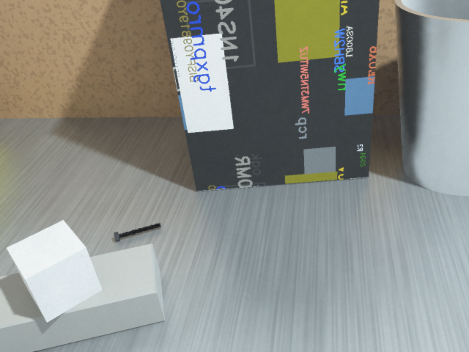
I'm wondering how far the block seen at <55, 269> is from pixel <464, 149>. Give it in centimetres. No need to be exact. 20 centimeters
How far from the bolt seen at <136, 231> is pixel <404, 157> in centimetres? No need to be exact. 16 centimeters
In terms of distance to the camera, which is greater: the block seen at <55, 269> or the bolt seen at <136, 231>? the bolt
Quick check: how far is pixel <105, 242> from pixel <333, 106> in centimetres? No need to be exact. 14 centimeters
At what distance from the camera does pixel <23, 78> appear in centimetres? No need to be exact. 38 centimeters
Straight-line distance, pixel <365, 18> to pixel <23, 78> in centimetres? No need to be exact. 28 centimeters
